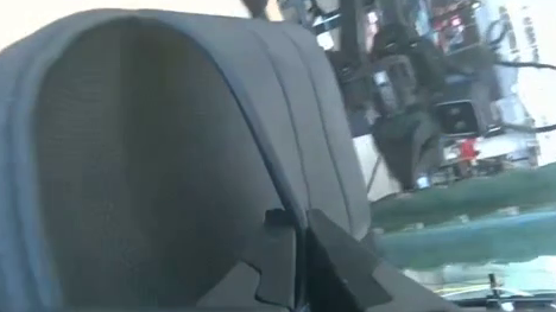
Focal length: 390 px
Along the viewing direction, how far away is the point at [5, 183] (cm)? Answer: I'd say 8.4cm.
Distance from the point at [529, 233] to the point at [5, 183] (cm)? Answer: Approximately 32.0cm.
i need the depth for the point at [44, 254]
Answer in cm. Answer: Depth: 8.5cm.
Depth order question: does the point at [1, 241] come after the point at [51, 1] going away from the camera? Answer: no
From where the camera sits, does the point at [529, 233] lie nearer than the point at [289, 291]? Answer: no
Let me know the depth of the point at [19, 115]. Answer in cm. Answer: Its depth is about 9.0cm.
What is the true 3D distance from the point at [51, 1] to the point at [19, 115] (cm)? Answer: roughly 26.2cm
